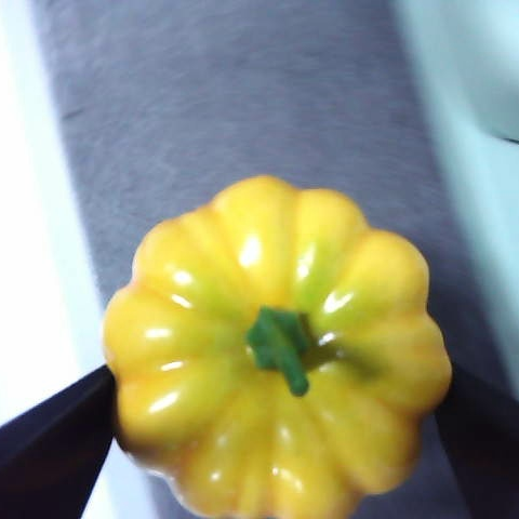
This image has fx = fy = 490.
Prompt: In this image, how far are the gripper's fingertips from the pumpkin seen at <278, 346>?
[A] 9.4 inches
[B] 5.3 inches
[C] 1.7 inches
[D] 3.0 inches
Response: [C] 1.7 inches

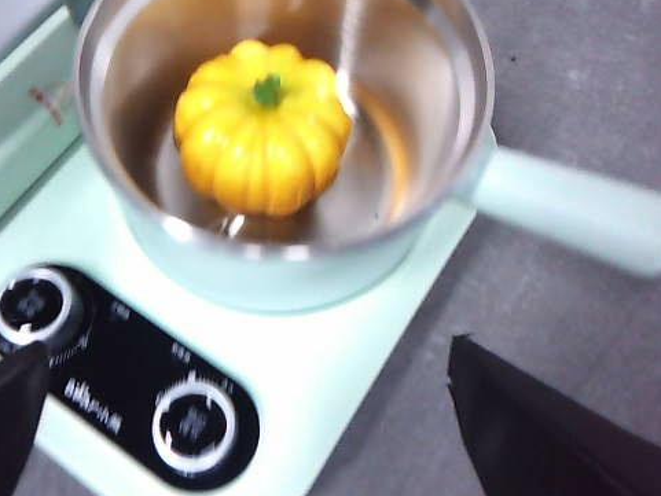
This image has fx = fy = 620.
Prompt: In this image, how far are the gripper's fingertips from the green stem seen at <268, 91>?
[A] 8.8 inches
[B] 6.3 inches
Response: [B] 6.3 inches

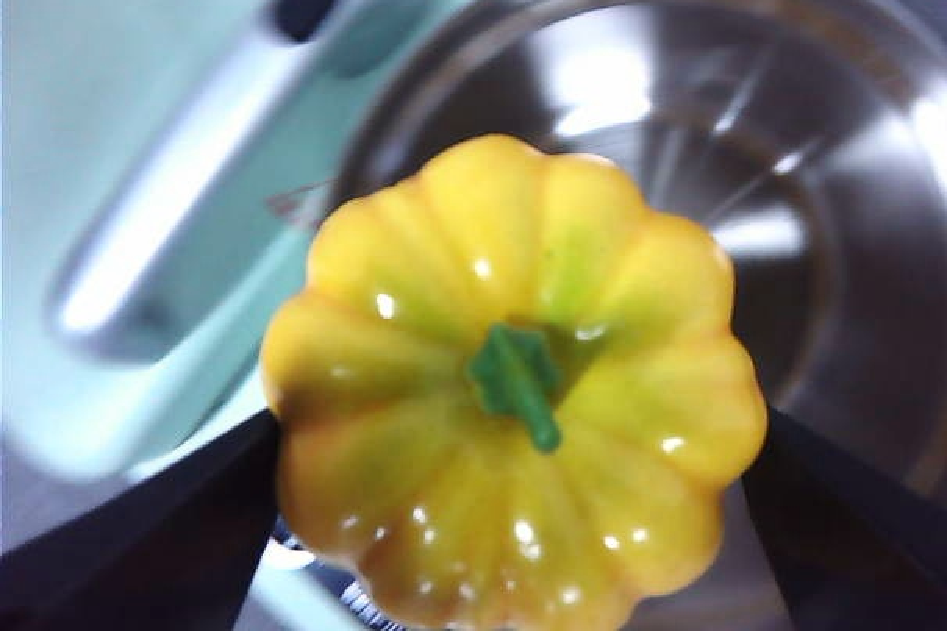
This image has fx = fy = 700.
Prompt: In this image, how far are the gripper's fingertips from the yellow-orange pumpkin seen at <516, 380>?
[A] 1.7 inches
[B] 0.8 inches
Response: [A] 1.7 inches

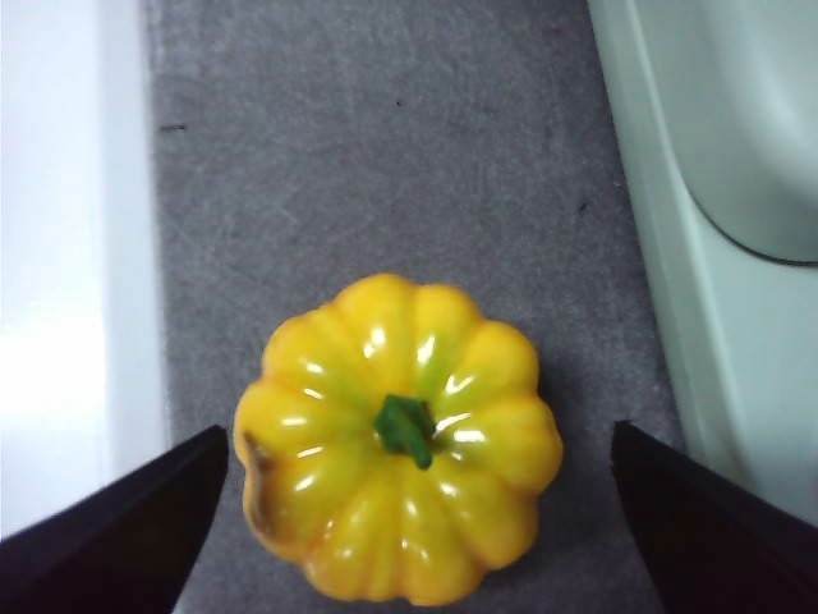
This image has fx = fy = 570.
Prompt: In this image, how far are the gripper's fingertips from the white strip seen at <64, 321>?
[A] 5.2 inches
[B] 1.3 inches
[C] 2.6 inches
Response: [A] 5.2 inches

